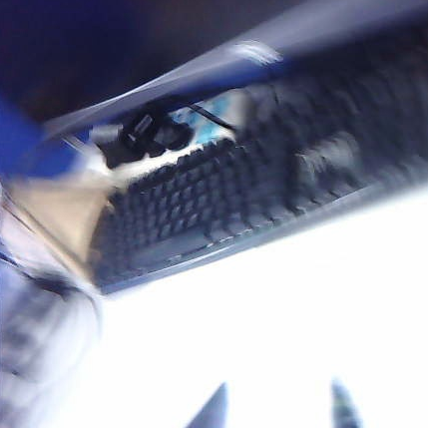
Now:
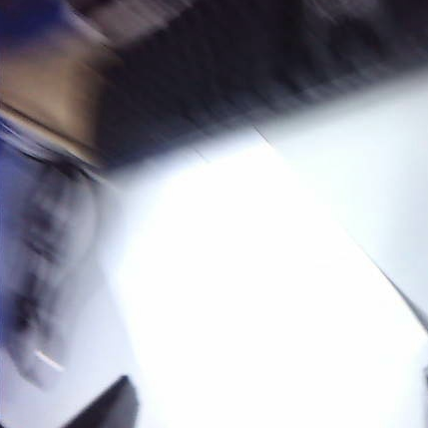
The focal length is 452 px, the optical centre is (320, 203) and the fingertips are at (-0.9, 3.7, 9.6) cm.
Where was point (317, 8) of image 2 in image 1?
[313, 162]
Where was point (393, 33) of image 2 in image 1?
[363, 176]
